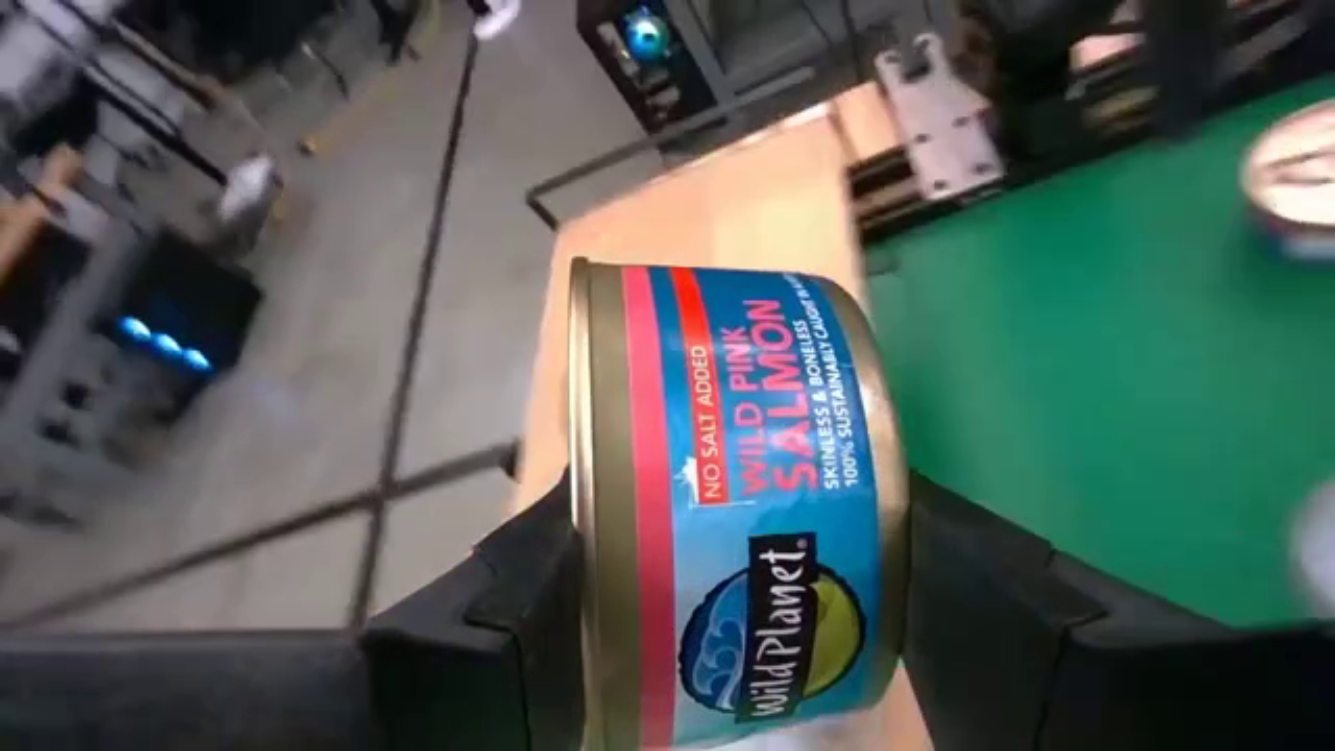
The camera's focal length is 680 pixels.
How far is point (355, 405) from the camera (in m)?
2.328
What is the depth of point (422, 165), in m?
3.048
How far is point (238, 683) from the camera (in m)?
0.036
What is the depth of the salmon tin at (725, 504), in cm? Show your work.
Real size ≈ 4.4 cm
Edges: (564, 504), (906, 504)
Size in pixels = 906 − 564 = 342 px
Distance from the camera = focal length × real size ÷ size in pixels = 680 × 4.4 ÷ 342 = 8.7 cm
